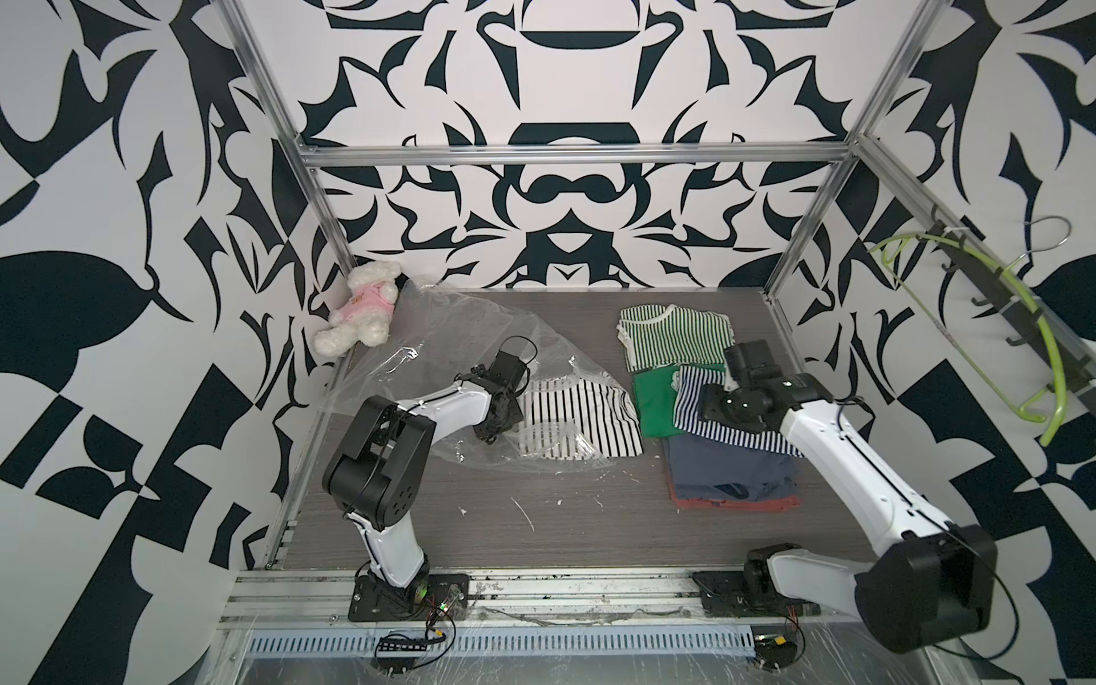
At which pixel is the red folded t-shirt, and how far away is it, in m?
(787, 504), 0.830 m
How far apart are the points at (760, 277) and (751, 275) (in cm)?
3.6
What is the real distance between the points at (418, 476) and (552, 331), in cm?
58.8
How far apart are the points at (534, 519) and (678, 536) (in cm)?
27.7
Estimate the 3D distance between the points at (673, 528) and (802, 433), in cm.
40.2
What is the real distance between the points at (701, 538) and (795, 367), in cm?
52.5
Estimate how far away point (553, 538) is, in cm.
82.1
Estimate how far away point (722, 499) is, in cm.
83.8
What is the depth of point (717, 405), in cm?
75.0
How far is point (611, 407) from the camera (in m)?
0.968
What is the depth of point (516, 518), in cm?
84.3
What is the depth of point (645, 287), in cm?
127.5
